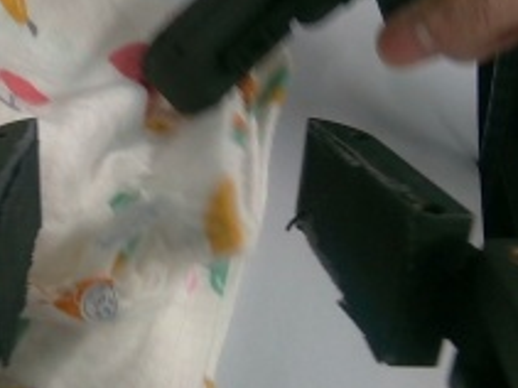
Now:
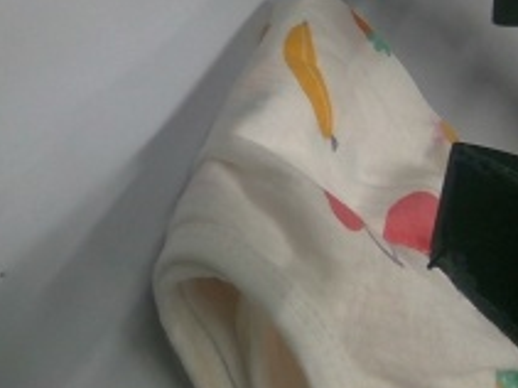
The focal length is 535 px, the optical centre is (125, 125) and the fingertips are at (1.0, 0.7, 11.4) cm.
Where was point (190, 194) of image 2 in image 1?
out of view
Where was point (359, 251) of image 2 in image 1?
out of view
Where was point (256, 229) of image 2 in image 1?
out of view
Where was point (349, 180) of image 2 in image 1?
[61, 62]
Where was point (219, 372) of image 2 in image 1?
out of view
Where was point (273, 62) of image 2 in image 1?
out of view
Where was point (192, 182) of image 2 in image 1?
out of view
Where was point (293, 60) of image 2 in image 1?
out of view
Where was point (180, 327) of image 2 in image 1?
out of view
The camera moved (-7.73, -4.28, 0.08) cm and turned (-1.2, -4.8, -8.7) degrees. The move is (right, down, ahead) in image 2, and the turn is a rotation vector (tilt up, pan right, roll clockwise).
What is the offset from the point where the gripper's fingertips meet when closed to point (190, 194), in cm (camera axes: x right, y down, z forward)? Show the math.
Match in image 1: out of view, so can't triangulate
Estimated depth: about 13.1 cm
Right of the camera = (x - centre x) * depth / focal length = (190 - 125) * 13.1 / 535 = 1.6 cm
Down from the camera = (y - centre y) * depth / focal length = (194 - 125) * 13.1 / 535 = 1.7 cm
Offset = (right, down, depth) - fingertips = (1.6, 1.7, 13.1) - (1.0, 0.7, 11.4) = (0.6, 1.0, 1.7) cm
Between the fingers? maybe
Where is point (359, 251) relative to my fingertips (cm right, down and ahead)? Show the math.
Match in image 1: out of view, so can't triangulate
Estimated depth: about 12.1 cm
Right of the camera = (x - centre x) * depth / focal length = (359 - 125) * 12.1 / 535 = 5.3 cm
Down from the camera = (y - centre y) * depth / focal length = (251 - 125) * 12.1 / 535 = 2.8 cm
Offset = (right, down, depth) - fingertips = (5.3, 2.8, 12.1) - (1.0, 0.7, 11.4) = (4.3, 2.1, 0.7) cm
Between the fingers? no
